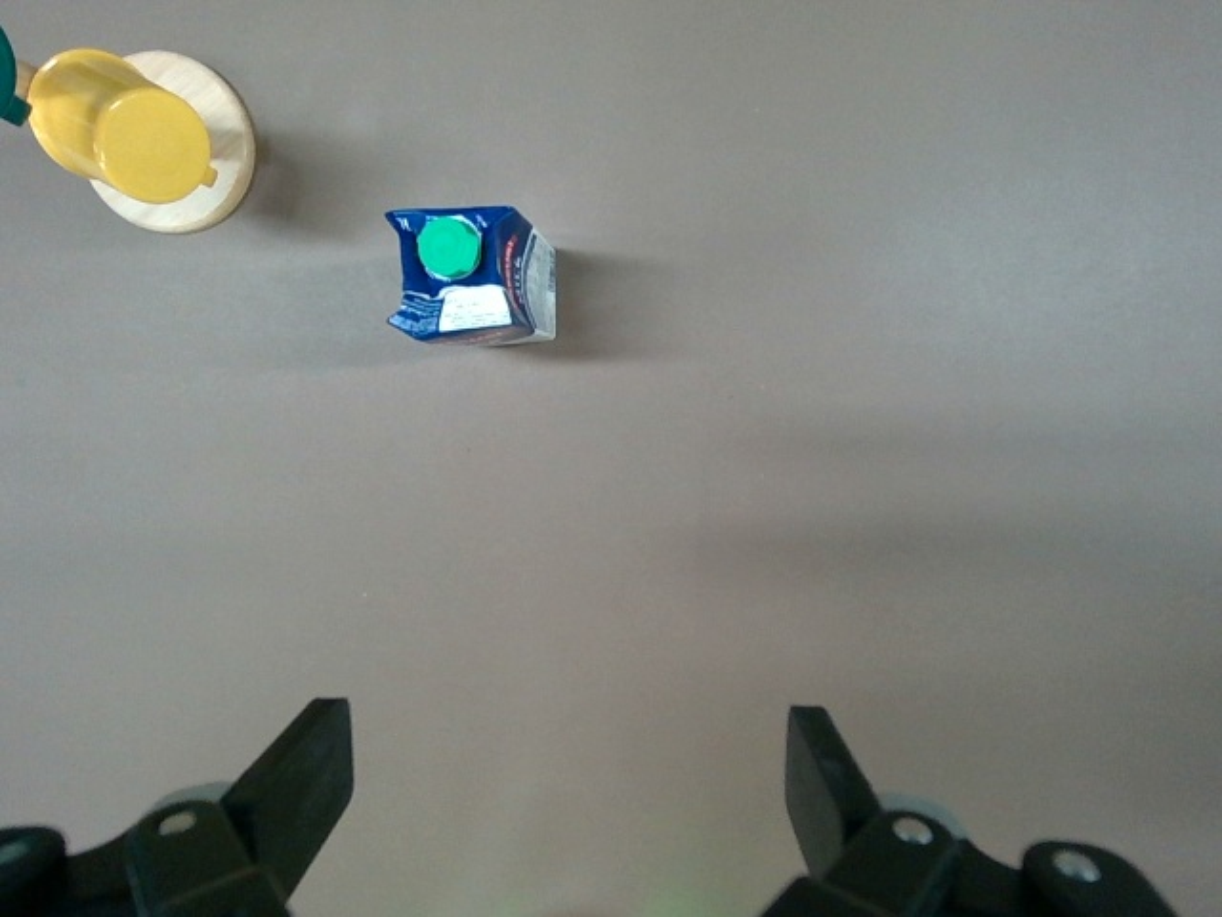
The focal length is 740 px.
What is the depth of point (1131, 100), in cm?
55.9
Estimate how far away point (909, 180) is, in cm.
57.1
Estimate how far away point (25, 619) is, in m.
0.639
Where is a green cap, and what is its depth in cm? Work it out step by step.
Pixel: (447, 243)
Opposite edges: (448, 216), (448, 279)
Apparent size = 279 − 216 = 63 px
True size ≈ 3.3 cm
Distance = focal length × true size / apparent size = 740 × 3.3 / 63 = 38.8 cm
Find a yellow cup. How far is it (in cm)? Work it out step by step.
Pixel: (117, 128)
Opposite edges: (91, 178), (153, 84)
Apparent size = √((153 − 91)² + (178 − 84)²) = 113 px
True size ≈ 6.6 cm
Distance = focal length × true size / apparent size = 740 × 6.6 / 113 = 43.2 cm
